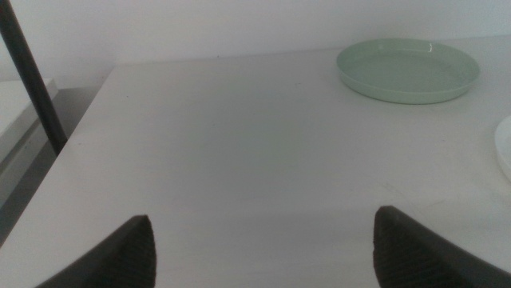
Operator: Tool tip moves 10 centimeters along its heading. Still short of the dark pole afterwards? Yes or no?
Robot: Yes.
Operator: How much left-right adjustment before the fingers are lined up with the dark pole? Roughly is fine.
Robot: Left: 24 centimeters.
